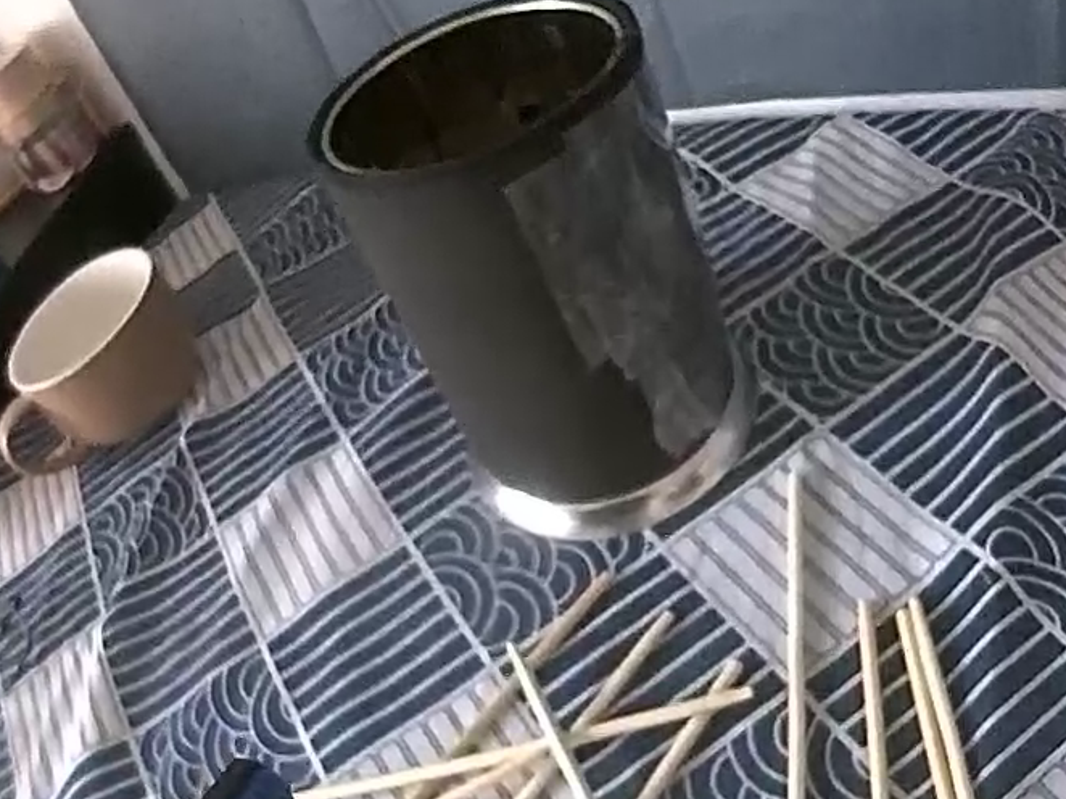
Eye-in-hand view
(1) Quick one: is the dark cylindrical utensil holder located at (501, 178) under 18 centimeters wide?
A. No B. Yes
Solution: B
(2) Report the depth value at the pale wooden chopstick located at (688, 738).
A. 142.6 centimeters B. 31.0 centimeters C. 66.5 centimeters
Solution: B
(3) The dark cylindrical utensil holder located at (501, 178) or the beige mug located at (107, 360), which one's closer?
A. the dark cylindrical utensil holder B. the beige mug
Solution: A
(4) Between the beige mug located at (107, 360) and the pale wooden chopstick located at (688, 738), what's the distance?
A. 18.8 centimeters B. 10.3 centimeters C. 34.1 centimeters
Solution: C
